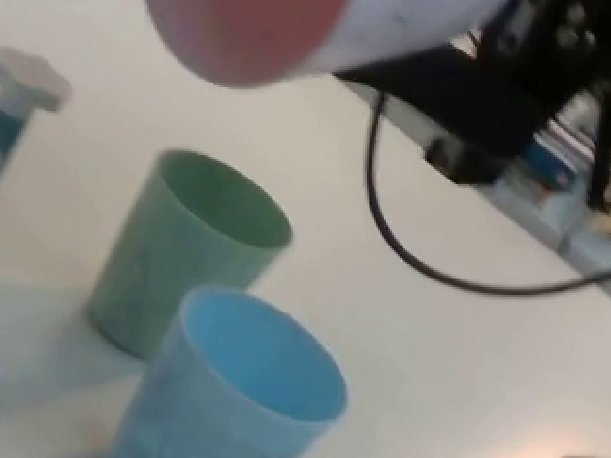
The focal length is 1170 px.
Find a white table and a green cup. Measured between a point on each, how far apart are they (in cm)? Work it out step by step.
White table: pixel (450, 408), depth ≈ 74.8 cm
Green cup: pixel (189, 241), depth ≈ 55.0 cm
Difference across the image ≈ 19.7 cm
Depth difference = 74.8 - 55.0 = 19.8 cm
Total distance = √(difference across the image² + depth difference²) = √(19.7² + 19.8²) = 27.9 cm
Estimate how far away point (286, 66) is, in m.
0.277
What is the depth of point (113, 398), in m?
0.557
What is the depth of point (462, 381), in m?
0.793
